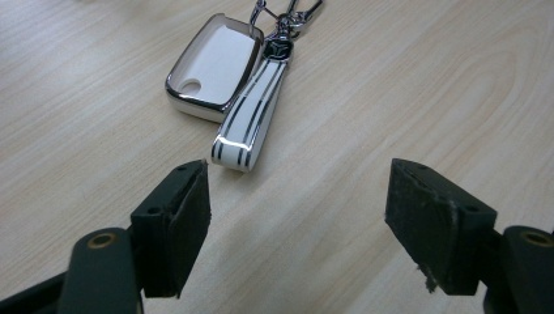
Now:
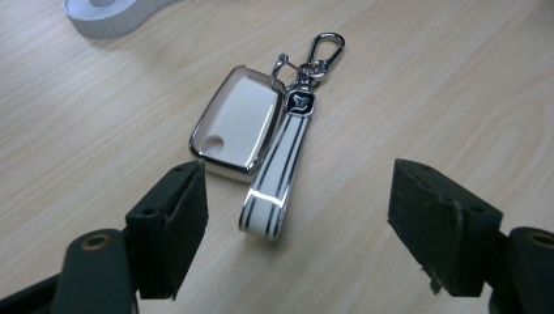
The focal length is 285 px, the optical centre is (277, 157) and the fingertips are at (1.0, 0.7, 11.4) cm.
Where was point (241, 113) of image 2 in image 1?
[219, 59]
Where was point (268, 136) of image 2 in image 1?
[243, 80]
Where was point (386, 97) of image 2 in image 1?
[364, 47]
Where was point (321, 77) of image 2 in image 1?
[300, 27]
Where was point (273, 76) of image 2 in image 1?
[251, 24]
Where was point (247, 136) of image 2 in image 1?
[224, 80]
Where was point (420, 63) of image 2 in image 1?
[399, 16]
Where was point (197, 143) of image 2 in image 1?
[175, 85]
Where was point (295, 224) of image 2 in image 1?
[270, 162]
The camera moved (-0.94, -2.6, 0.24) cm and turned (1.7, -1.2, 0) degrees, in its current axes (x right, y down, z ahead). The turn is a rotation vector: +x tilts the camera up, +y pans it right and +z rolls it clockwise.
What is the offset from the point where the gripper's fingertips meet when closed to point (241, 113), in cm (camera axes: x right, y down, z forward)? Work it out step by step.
In image 1: (219, 59)
Lens distortion: small
Without the rotation = (219, 59) rotated by (-1.7, 1.2, 0) degrees = (226, 69)
Parallax in y = 69 - 113 = -44 px
Pixels from centre = 69 - 157 = -88 px
Depth = (focal length * move down - pixels from centre * move ahead) / parallax = (285 * (-2.6) - (-88) * 0.24) / (-44) = (-741 - (-21.12)) / (-44) = -719.88 / (-44) = 16.4 cm
Right of the camera = (x - centre x) * depth / focal length = (241 - 277) * 16.4 / 285 = -2.1 cm
Down from the camera = (y - centre y) * depth / focal length = (113 - 157) * 16.4 / 285 = -2.5 cm
From the fingertips = (right, down, depth) - fingertips = (-2.1, -2.5, 16.4) - (1.0, 0.7, 11.4) = (-3.1, -3.2, 5.0) cm
If I closed now, would that point be between the fingertips? no
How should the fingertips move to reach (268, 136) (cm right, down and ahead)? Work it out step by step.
In image 1: (243, 80)
Lens distortion: small
Without the rotation = (243, 80) rotated by (-1.7, 1.2, 0) degrees = (249, 89)
Parallax in y = 89 - 136 = -47 px
Pixels from centre = 89 - 157 = -68 px
Depth = (focal length * move down - pixels from centre * move ahead) / parallax = (285 * (-2.6) - (-68) * 0.24) / (-47) = (-741 - (-16.32)) / (-47) = -724.68 / (-47) = 15.4 cm
Right of the camera = (x - centre x) * depth / focal length = (268 - 277) * 15.4 / 285 = -0.5 cm
Down from the camera = (y - centre y) * depth / focal length = (136 - 157) * 15.4 / 285 = -1.1 cm
From the fingertips = (right, down, depth) - fingertips = (-0.5, -1.1, 15.4) - (1.0, 0.7, 11.4) = (-1.5, -1.8, 4.0) cm
If I closed now, would that point be between the fingertips? no
